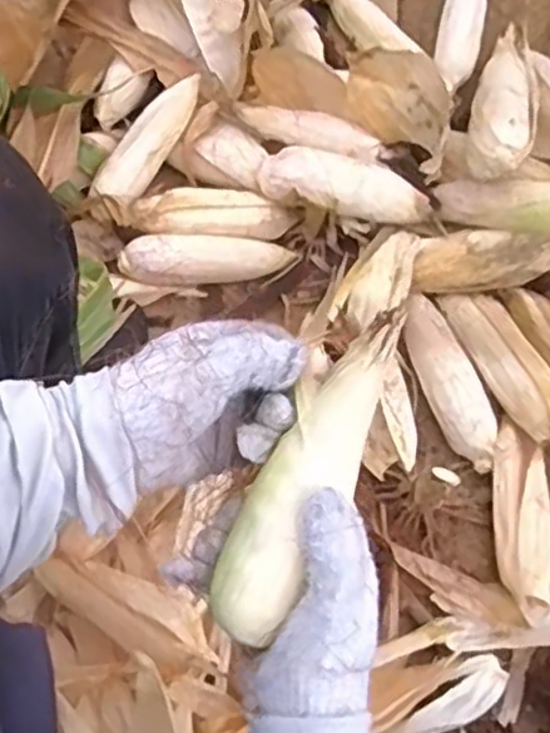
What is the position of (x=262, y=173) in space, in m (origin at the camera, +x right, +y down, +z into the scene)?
(-0.015, -0.227, 0.928)

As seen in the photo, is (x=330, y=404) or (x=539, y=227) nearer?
(x=330, y=404)

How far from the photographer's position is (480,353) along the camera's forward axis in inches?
36.38

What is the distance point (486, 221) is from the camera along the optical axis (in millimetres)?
910

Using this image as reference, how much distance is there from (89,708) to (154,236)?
503 millimetres

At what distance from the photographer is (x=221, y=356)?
1.353 feet

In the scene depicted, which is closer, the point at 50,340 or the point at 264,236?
the point at 50,340

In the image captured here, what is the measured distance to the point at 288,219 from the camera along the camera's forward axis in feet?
3.151

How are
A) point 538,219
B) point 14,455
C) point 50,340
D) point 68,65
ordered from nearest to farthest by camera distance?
1. point 14,455
2. point 50,340
3. point 538,219
4. point 68,65

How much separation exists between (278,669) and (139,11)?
84.8 cm

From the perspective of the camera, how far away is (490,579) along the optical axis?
85.5 cm

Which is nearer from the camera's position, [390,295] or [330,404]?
[330,404]

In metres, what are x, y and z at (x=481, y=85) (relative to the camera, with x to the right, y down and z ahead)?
(0.243, -0.331, 0.941)

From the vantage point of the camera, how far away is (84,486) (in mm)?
404

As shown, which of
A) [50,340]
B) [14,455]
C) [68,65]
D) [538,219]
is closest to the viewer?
[14,455]

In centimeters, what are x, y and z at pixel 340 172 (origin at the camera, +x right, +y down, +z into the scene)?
(7.5, -22.6, 92.2)

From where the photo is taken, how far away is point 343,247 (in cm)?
95.4

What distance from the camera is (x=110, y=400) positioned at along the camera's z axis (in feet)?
1.316

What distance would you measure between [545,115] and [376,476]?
47.2 centimetres

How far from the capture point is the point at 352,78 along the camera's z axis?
88.6 centimetres

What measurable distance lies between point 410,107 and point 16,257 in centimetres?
61.4

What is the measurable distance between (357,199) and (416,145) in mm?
108

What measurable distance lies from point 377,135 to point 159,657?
2.103 ft
